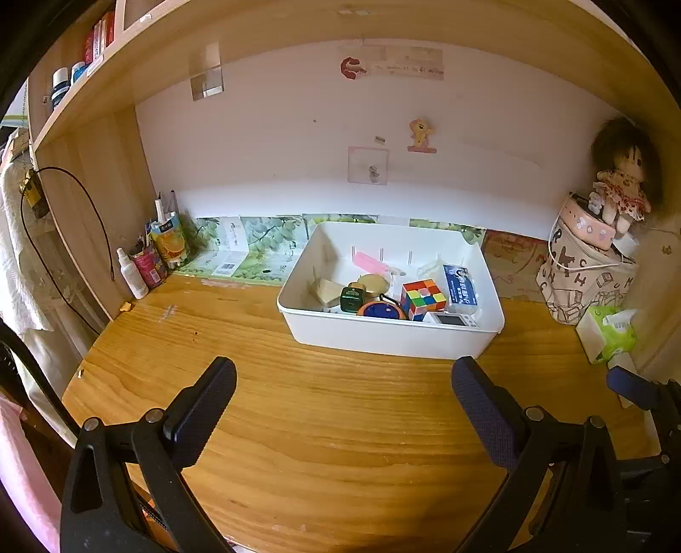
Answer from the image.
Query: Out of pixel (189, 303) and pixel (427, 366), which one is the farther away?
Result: pixel (189, 303)
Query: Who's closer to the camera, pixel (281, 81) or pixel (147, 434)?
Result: pixel (147, 434)
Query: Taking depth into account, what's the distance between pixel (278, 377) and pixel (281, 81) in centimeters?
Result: 48.4 cm
